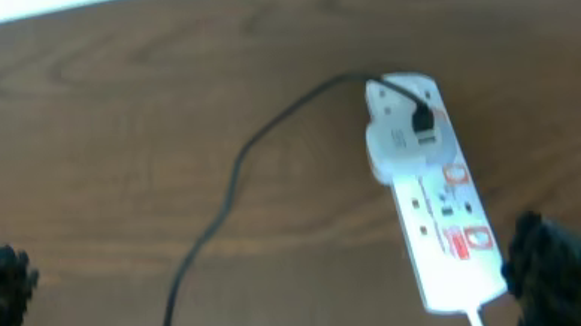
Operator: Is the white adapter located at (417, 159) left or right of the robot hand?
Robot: right
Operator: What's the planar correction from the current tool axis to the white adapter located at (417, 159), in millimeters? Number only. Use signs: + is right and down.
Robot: (132, 134)
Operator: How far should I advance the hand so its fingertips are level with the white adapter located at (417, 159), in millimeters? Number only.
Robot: 256
